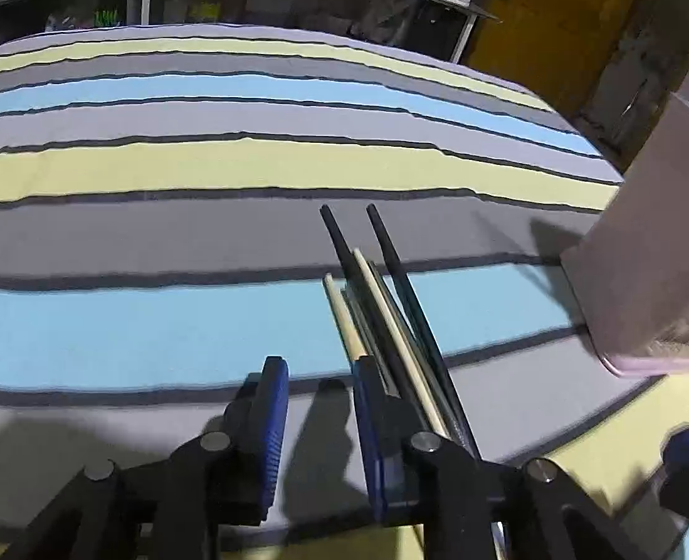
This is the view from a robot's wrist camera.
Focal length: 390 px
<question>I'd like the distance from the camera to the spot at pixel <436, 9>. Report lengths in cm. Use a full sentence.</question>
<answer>In camera coordinates, the spot at pixel <436, 9> has a depth of 122.2 centimeters.</answer>
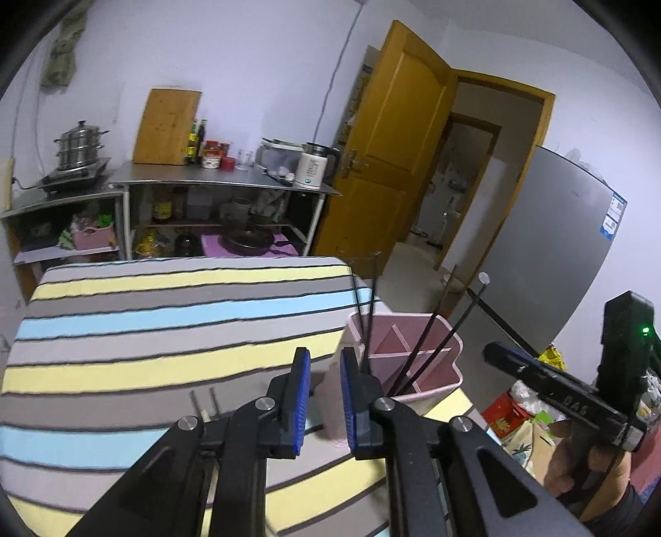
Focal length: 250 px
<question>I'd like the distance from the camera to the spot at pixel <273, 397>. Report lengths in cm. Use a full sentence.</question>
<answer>In camera coordinates, the spot at pixel <273, 397> has a depth of 8.5 centimeters.</answer>
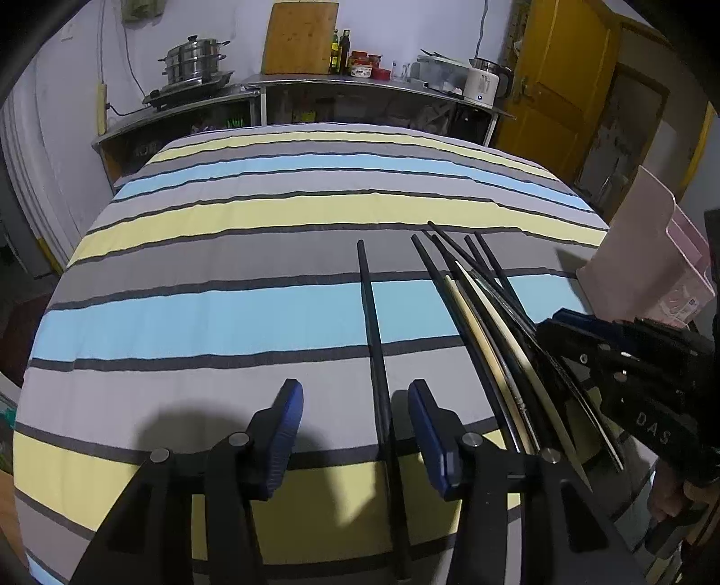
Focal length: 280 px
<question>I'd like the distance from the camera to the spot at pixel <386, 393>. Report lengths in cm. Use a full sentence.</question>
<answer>In camera coordinates, the spot at pixel <386, 393> has a depth of 12.9 centimeters.</answer>
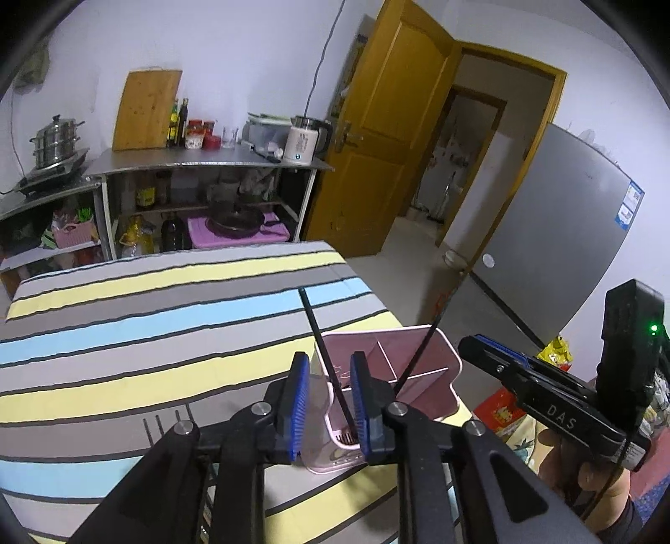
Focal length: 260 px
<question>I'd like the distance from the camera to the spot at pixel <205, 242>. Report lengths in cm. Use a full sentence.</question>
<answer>In camera coordinates, the spot at pixel <205, 242> has a depth of 112.3 centimeters.</answer>
